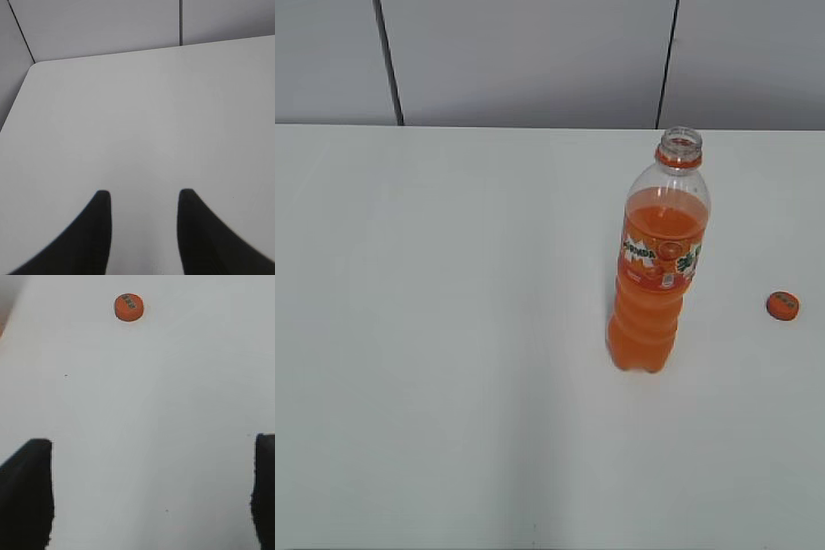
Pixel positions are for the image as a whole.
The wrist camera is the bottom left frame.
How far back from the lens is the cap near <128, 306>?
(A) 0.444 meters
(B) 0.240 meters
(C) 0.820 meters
(A)
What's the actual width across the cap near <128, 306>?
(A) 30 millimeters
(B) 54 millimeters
(A)
